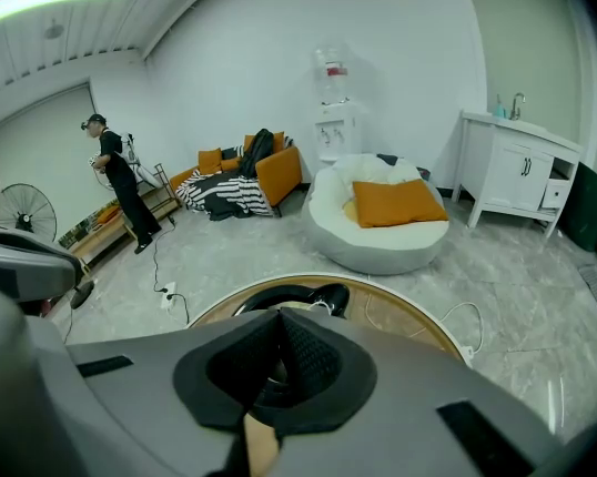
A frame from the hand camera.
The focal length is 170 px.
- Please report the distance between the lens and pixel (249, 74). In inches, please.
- About 47.2 in.
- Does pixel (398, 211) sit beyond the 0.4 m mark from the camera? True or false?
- True.
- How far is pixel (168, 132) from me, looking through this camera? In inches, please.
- About 76.3 in.
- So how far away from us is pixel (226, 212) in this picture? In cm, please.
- About 167.7 cm.
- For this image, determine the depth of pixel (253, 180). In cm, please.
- About 135.4 cm.
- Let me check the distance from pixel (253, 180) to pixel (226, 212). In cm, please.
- About 54.8 cm.
